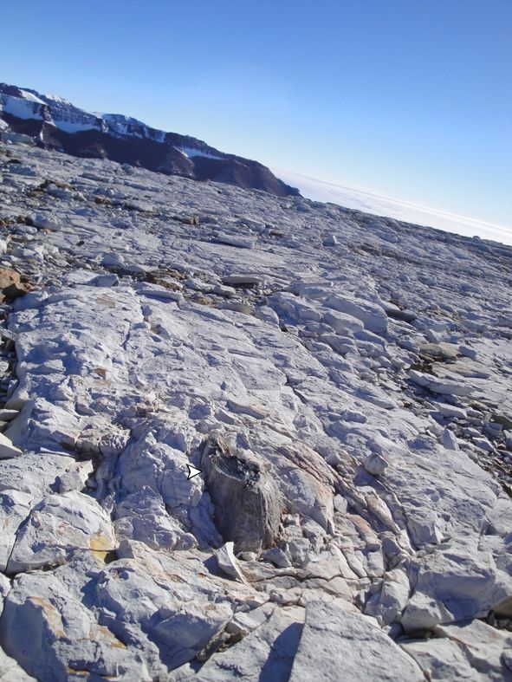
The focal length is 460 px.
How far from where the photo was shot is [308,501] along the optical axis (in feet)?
8.99

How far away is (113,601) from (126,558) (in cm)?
23

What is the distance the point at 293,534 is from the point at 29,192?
905cm

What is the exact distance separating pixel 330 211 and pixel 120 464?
16.4 meters

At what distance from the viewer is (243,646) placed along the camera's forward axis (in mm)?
1752

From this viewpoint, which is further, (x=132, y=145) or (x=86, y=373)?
(x=132, y=145)

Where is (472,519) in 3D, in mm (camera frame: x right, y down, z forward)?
(1391, 1146, 2953)

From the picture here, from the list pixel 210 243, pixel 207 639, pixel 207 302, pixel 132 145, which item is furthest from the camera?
pixel 132 145

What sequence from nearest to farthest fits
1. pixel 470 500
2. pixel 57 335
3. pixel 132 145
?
1. pixel 470 500
2. pixel 57 335
3. pixel 132 145

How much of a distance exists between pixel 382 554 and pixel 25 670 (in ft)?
5.88

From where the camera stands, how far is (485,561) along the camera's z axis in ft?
7.97

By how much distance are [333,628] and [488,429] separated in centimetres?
305

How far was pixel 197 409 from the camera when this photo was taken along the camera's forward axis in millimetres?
3250

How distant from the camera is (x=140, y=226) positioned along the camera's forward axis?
8.73 meters

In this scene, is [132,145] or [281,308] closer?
[281,308]

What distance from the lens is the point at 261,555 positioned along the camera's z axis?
2.38m

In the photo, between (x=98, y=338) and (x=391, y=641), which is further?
(x=98, y=338)

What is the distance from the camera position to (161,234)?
336 inches

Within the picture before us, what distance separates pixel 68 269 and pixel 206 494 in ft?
13.2

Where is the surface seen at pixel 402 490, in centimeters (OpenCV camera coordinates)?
(98, 100, 309)

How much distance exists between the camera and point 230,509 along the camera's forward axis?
250 cm

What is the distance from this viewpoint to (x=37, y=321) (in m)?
4.02

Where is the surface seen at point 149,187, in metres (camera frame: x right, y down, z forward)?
(-3.22, -4.63, 13.88)
